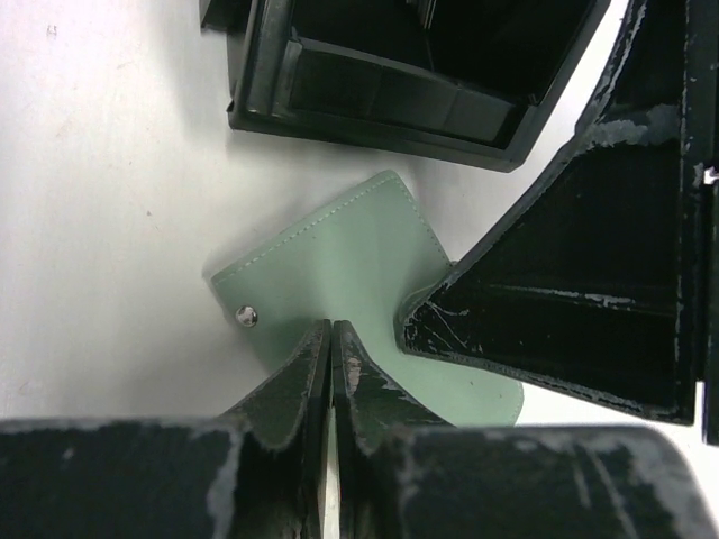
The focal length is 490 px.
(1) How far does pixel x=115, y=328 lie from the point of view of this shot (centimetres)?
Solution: 13.2
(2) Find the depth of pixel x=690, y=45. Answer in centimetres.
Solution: 9.1
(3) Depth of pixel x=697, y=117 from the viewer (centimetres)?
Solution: 9.1
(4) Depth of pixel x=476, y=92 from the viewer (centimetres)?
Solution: 17.2
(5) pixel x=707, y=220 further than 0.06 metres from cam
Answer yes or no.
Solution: Yes
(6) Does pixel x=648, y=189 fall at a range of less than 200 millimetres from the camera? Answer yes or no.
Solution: Yes
